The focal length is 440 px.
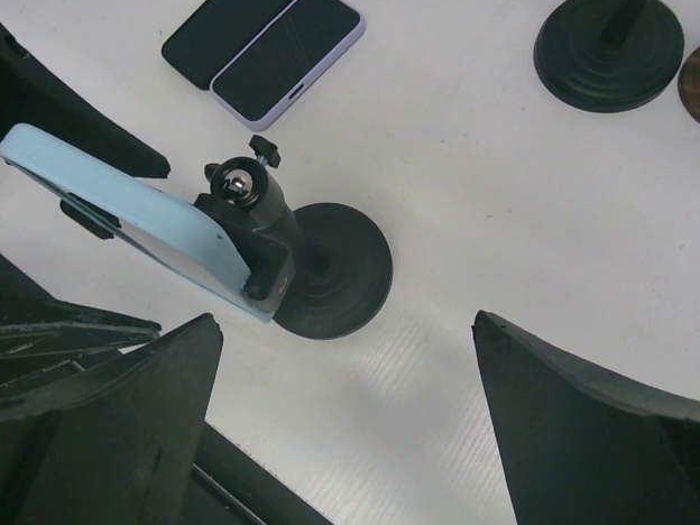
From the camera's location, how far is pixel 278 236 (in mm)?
234

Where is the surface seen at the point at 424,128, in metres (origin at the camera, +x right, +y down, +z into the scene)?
(0.064, -0.115, 0.379)

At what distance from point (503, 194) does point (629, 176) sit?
0.098 meters

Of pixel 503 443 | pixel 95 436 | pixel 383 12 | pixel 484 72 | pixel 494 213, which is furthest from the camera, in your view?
pixel 383 12

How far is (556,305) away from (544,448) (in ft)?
0.840

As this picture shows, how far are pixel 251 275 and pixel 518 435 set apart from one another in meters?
0.095

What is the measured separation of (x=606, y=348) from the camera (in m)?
0.312

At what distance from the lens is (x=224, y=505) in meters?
0.325

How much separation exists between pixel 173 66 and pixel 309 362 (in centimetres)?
31.9

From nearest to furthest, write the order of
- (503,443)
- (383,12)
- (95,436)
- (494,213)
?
1. (95,436)
2. (503,443)
3. (494,213)
4. (383,12)

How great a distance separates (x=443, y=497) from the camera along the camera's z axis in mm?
304

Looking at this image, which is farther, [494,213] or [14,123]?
[494,213]

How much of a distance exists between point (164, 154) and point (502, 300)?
0.331 m

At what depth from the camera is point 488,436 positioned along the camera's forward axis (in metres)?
0.309

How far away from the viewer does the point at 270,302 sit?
15.7 cm

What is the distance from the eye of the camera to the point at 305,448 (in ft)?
1.075

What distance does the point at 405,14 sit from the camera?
16.23 inches

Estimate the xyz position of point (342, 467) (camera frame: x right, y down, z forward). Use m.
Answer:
(-0.005, 0.152, 0.320)

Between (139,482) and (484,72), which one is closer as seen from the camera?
(139,482)

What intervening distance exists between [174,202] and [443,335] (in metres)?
0.254

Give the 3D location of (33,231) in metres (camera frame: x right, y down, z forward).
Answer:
(-0.304, -0.030, 0.418)

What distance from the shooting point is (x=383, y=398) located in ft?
1.075

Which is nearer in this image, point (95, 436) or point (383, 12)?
point (95, 436)
